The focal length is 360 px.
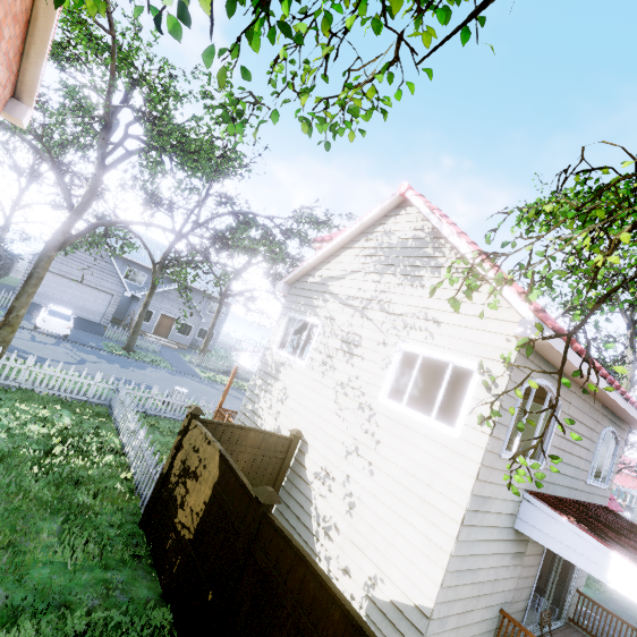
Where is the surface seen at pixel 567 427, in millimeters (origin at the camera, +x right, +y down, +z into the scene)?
(5510, 2402, 8044)

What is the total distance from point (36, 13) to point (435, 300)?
27.9 ft

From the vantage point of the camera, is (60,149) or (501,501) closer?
(501,501)

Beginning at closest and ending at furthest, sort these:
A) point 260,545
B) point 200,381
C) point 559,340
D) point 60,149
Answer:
point 260,545 → point 559,340 → point 60,149 → point 200,381

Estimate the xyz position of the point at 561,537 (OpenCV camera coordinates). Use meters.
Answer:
(4.34, 3.89, 6.54)

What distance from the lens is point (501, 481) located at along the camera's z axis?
654 centimetres

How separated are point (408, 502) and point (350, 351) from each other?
12.1 ft

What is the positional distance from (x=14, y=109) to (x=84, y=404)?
30.4ft

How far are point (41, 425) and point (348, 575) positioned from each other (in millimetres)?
8728

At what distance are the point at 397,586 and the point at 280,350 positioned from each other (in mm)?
6984

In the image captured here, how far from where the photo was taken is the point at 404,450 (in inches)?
283

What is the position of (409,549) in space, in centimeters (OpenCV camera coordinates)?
(160, 401, 644)

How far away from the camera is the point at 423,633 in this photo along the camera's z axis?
229 inches

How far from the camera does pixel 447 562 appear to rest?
19.4 ft

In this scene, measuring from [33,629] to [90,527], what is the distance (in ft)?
7.35

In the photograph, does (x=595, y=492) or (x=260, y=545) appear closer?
(x=260, y=545)

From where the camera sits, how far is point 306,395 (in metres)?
9.98

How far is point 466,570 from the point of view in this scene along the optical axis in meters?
6.29

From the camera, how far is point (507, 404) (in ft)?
20.5

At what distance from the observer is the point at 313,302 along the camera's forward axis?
11350 mm

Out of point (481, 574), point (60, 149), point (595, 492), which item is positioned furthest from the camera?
point (60, 149)

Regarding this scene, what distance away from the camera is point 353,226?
10747mm

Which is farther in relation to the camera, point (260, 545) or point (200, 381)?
point (200, 381)
